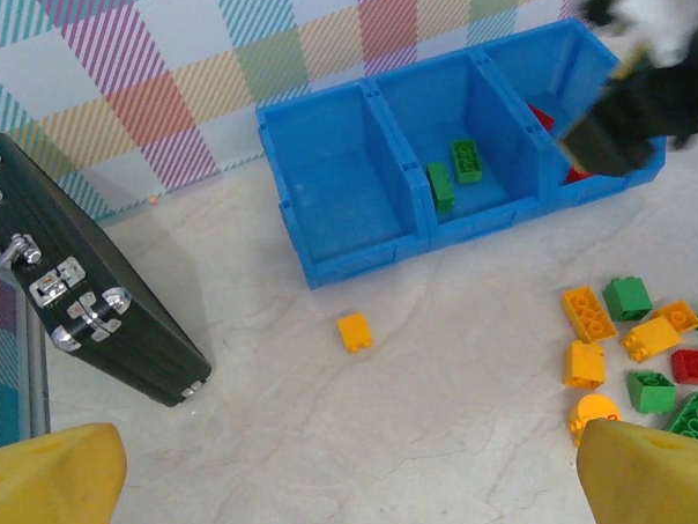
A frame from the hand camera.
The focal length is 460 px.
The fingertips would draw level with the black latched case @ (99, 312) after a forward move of 23.2cm.
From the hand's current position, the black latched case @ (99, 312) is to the left.
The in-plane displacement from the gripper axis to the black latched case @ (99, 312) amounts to 19.0cm to the left and 10.7cm down.
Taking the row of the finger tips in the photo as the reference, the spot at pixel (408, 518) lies below it.
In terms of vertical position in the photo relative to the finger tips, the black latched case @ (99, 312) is further up.
